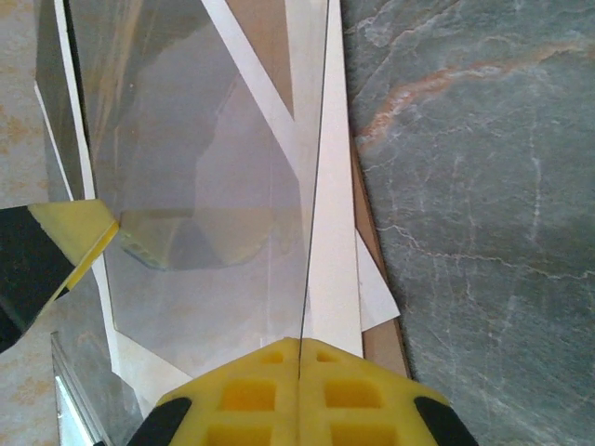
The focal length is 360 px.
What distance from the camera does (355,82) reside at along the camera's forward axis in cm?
12.3

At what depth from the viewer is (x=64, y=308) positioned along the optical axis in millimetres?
482

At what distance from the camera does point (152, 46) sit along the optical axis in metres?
0.21

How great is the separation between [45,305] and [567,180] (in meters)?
0.21

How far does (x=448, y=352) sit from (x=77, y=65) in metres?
0.35

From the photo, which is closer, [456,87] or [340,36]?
[456,87]

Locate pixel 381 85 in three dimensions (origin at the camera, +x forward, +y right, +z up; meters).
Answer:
(0.117, 0.026, 0.043)

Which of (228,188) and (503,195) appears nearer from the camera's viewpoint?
(503,195)

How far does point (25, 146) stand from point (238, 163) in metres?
0.42

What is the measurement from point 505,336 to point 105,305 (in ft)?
1.14

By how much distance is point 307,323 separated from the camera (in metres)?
0.15

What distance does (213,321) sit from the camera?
0.21 m

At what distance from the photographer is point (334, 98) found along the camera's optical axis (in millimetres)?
129

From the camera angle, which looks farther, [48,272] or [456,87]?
[48,272]

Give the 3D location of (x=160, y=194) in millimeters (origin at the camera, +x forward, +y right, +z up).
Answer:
(233, -90, 16)

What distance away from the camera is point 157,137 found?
0.733ft

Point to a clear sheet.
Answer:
(194,167)

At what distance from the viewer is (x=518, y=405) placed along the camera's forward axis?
10.2 cm
